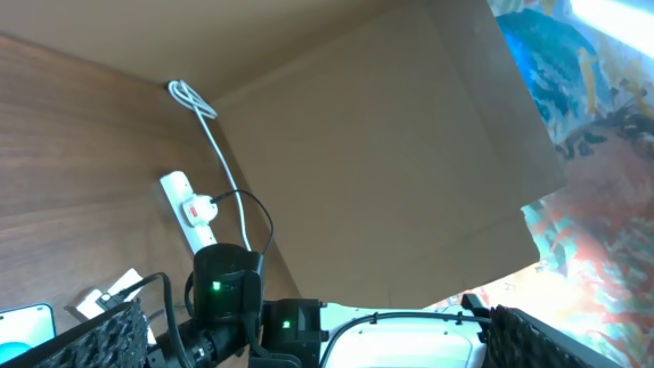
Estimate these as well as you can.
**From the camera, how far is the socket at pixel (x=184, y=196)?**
650 mm.

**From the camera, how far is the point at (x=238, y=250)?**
378 mm.

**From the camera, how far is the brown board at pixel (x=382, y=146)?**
996 mm.

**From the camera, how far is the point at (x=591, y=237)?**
2494 mm.

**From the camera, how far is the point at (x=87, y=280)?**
411 mm.

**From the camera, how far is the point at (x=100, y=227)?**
466 mm.

